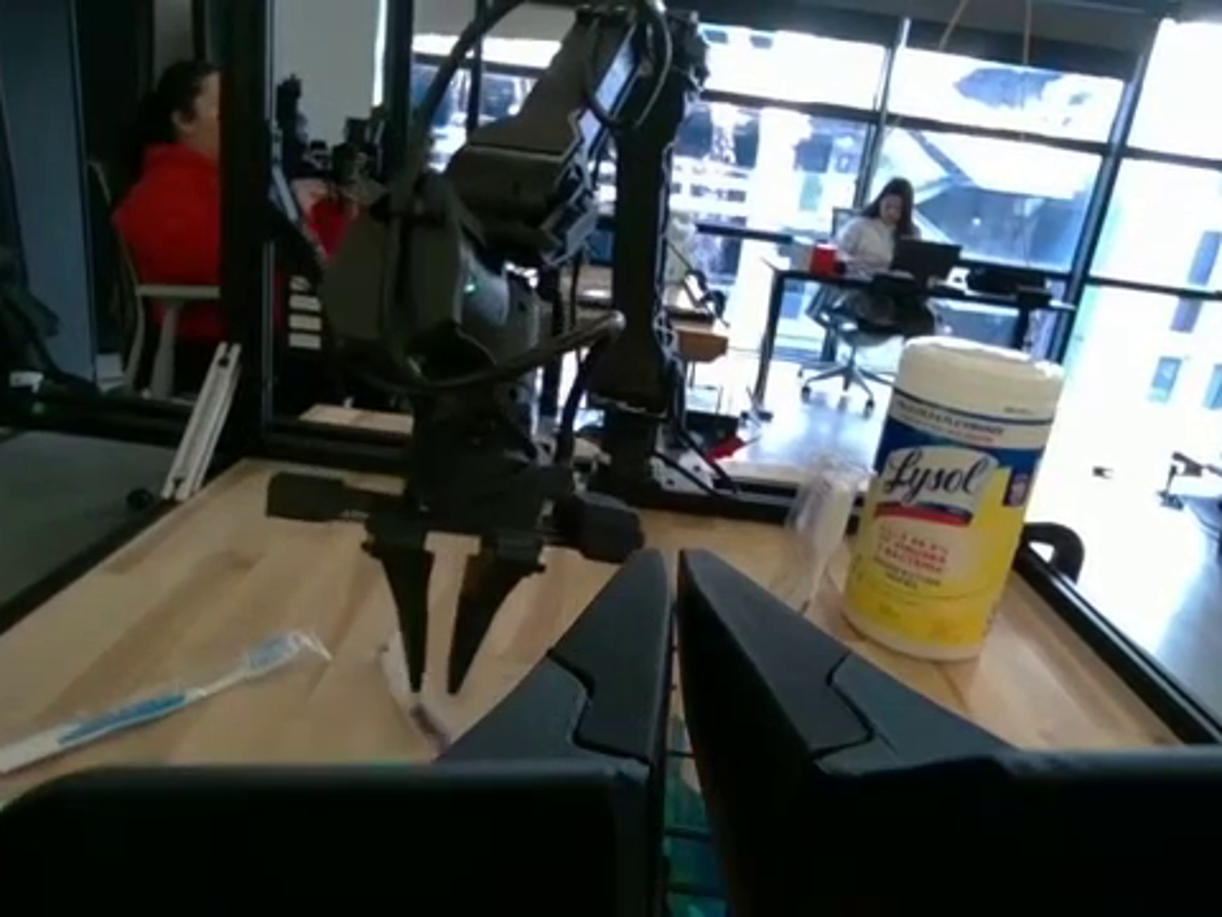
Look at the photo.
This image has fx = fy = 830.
Question: Putting the white lid at x=961, y=373 into the spot the blue-bristled toothbrush at x=276, y=653 currently occupies means moving it which way in the image, right or left?
Answer: left

Question: Would 'it's to the left of the blue-bristled toothbrush at x=276, y=653' be a correct hint for locating the white lid at x=961, y=373 in this photo?
Answer: no

